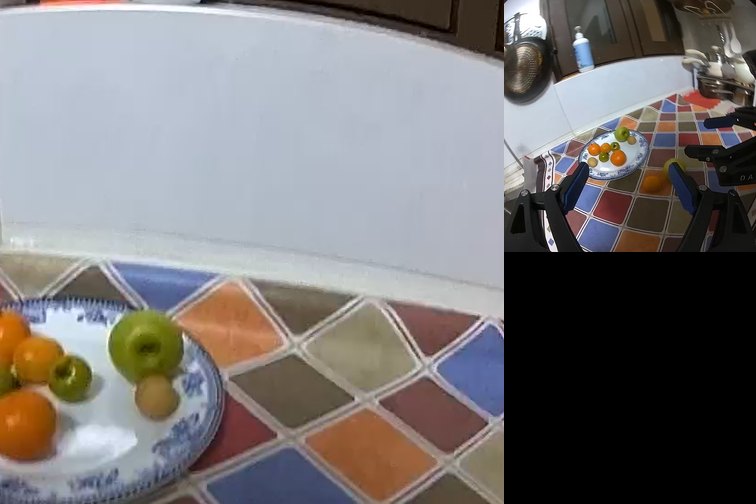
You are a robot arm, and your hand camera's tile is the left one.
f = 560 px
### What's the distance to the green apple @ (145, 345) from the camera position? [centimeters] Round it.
About 34 centimeters.

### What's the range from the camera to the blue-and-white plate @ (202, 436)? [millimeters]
About 306 millimeters.

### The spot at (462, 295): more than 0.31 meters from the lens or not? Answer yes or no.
Yes.

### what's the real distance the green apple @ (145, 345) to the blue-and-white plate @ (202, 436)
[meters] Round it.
About 0.07 meters.

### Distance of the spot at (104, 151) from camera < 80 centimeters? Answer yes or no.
Yes.

